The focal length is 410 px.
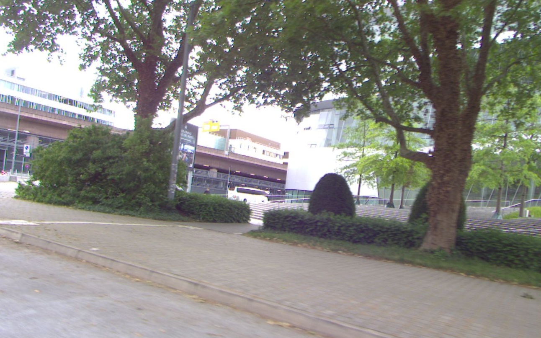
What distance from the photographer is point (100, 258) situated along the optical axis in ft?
24.0

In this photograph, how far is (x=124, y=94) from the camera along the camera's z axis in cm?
2172

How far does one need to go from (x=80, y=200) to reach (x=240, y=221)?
273 inches

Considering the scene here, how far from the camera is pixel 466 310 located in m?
5.91

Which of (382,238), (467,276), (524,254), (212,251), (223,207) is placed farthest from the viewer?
(223,207)

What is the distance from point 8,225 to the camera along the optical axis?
983 cm

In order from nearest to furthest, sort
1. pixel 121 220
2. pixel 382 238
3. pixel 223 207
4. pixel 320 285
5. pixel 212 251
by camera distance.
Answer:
pixel 320 285
pixel 212 251
pixel 382 238
pixel 121 220
pixel 223 207

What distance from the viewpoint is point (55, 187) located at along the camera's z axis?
62.7ft

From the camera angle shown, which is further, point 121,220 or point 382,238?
point 121,220

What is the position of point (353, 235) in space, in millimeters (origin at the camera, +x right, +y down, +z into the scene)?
(2933, 2237, 14243)

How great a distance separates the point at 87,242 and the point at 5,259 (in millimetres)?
1669

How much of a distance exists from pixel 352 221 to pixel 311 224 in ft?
5.15

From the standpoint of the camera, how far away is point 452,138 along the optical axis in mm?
12146

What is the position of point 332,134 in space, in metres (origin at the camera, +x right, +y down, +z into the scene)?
(11.23, -5.87, 74.56)

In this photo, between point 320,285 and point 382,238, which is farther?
point 382,238

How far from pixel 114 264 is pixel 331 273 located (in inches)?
156

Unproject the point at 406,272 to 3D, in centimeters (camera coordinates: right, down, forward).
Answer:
(329, 238, 959)

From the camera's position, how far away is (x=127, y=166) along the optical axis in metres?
17.2

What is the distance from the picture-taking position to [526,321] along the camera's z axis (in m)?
5.54

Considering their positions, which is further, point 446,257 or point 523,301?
point 446,257

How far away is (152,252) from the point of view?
27.3 feet

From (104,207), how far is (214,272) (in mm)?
11785

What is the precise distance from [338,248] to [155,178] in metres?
9.06
